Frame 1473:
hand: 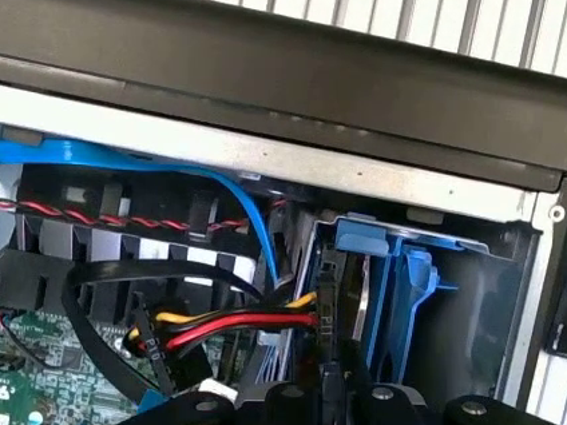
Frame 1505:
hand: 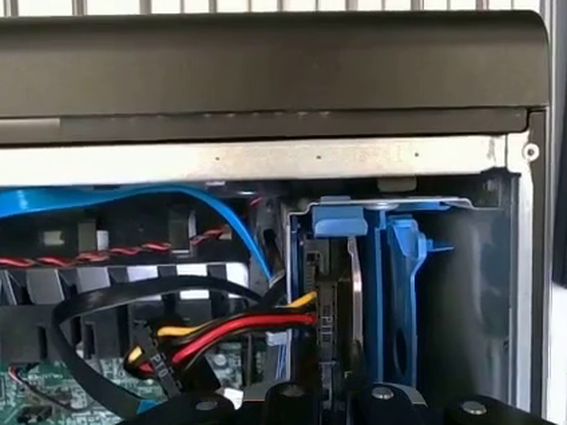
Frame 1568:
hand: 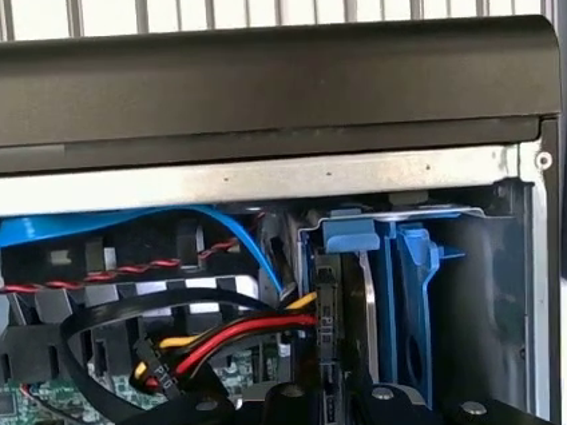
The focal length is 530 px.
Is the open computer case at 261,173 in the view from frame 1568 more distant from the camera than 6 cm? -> Yes
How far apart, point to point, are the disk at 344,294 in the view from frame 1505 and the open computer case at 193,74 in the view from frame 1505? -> The segment joining the disk at 344,294 in the view from frame 1505 and the open computer case at 193,74 in the view from frame 1505 has a length of 8.2 cm.
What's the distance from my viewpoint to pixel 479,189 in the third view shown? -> The estimated depth of pixel 479,189 in the third view shown from the camera is 16.1 cm.
